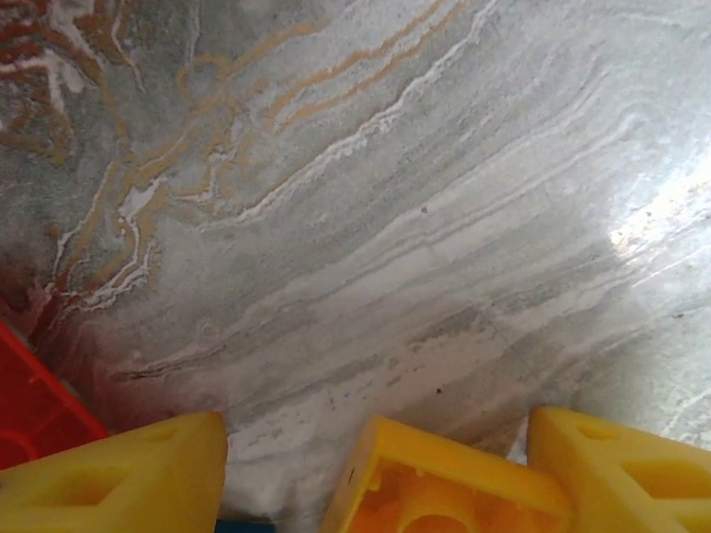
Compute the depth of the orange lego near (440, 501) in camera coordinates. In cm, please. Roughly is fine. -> 8
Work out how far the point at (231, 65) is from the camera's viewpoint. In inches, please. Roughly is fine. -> 3
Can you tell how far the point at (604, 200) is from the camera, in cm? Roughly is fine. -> 8
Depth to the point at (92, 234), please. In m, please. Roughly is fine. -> 0.09
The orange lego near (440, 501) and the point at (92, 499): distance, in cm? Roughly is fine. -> 5
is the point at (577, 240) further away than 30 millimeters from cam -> Yes
